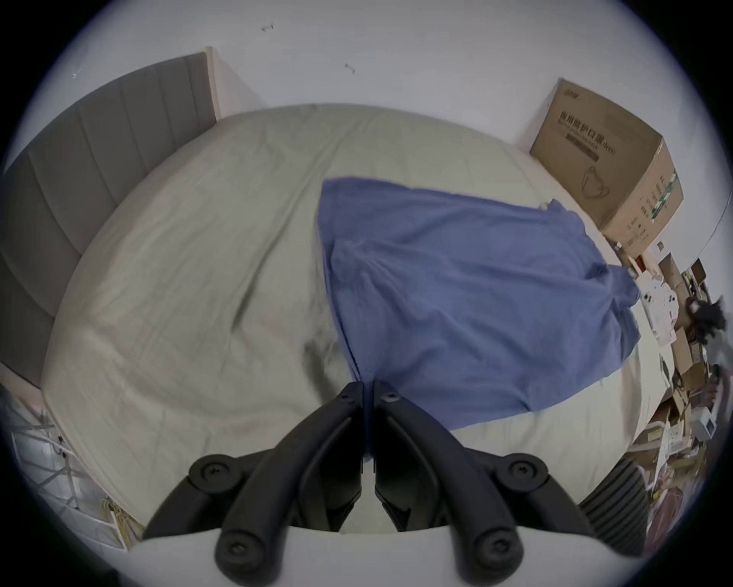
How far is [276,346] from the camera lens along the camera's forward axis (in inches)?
6.59

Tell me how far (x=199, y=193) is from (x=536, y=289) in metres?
0.526

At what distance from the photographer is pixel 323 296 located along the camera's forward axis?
7.67 inches

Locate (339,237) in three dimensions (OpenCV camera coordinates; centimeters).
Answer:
(-3.0, -6.2, 23.1)

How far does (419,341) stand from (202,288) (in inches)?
8.65

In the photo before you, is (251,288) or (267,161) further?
(267,161)

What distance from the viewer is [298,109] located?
0.588 meters

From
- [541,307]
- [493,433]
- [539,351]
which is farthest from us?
[541,307]

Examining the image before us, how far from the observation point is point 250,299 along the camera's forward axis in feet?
0.611

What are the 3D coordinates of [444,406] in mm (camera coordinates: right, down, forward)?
(62, 88, 151)

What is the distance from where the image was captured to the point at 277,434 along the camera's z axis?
132mm

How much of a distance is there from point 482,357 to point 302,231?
0.228 meters

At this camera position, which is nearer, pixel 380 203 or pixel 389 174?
pixel 380 203

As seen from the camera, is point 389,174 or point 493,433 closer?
point 493,433

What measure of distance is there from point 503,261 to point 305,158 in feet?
1.192

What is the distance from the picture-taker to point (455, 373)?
0.163 meters

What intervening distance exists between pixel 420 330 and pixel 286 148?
0.436 meters

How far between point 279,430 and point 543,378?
252 mm

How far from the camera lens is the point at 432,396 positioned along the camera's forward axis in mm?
153

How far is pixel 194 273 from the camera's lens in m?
0.194

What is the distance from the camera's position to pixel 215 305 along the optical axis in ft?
0.588

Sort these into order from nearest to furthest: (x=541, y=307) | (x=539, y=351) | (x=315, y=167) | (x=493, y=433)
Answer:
1. (x=493, y=433)
2. (x=539, y=351)
3. (x=541, y=307)
4. (x=315, y=167)

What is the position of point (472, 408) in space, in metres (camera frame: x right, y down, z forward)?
(0.088, 0.095, 0.151)
